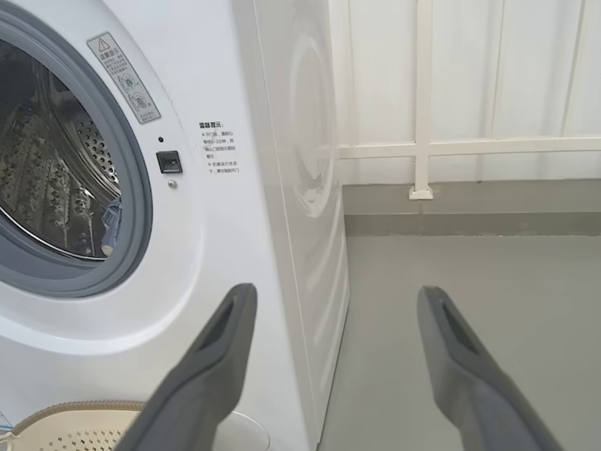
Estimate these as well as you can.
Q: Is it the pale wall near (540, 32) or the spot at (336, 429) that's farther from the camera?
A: I'd go with the pale wall near (540, 32).
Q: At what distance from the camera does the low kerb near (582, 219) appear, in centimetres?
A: 96.9cm.
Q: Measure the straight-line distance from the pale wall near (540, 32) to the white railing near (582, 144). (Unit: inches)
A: Close to 11.6in.
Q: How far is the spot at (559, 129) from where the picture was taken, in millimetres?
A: Its depth is about 1008mm.
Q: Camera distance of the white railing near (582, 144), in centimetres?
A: Its depth is about 98.2cm.
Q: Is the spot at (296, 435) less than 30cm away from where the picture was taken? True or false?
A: false
